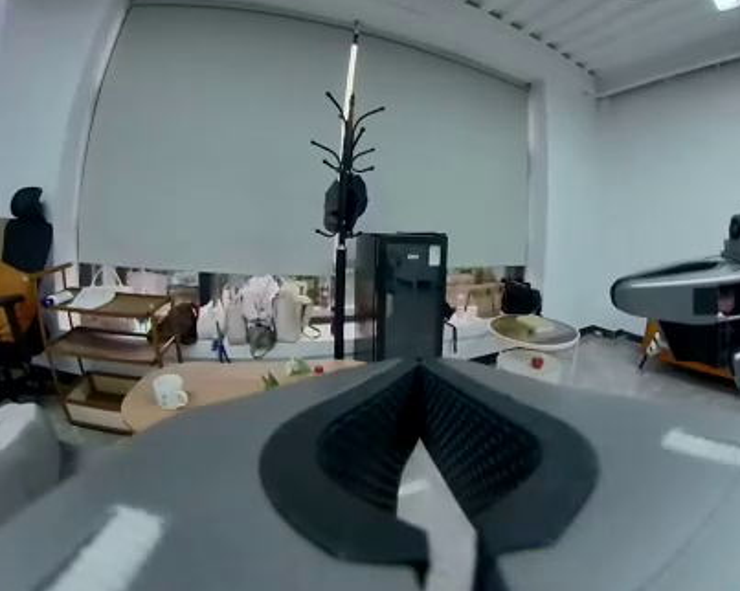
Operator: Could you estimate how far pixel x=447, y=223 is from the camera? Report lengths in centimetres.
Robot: Approximately 201.4 centimetres.
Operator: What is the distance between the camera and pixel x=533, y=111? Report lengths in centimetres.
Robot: That's 195.1 centimetres.
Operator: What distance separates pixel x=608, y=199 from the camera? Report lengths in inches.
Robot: Around 86.8 inches.
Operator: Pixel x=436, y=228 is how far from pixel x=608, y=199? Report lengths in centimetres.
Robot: The distance is about 214.4 centimetres.
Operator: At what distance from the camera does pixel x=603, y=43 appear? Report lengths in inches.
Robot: It's 49.7 inches away.
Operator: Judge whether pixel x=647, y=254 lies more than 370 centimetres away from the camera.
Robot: no
